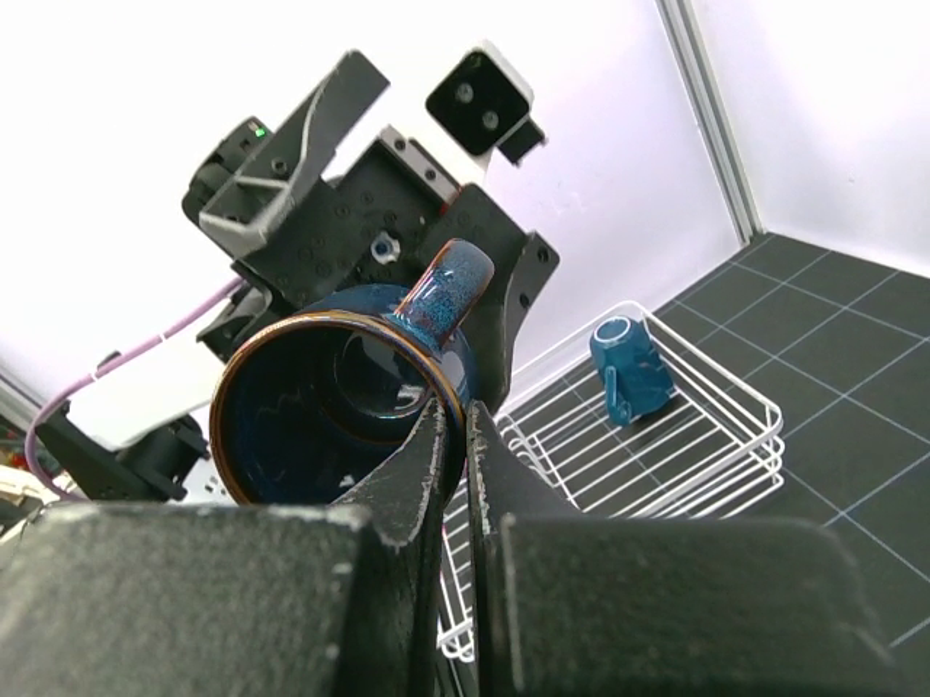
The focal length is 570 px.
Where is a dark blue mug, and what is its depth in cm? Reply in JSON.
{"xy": [324, 392], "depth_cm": 18.2}
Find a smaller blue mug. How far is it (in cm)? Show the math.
Position in the image: (628, 362)
Edge pixels: (603, 323), (648, 412)
Size in the image = √((648 − 603)² + (412 − 323)²) = 100 px
Physical size ≈ 12.6 cm
Depth = focal length × physical size / size in the image = 570 × 12.6 / 100 = 71.8 cm
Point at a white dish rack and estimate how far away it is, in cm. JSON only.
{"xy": [702, 458], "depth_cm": 65.3}
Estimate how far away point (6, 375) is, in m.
0.75
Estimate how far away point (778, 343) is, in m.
0.72
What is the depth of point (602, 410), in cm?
79.8
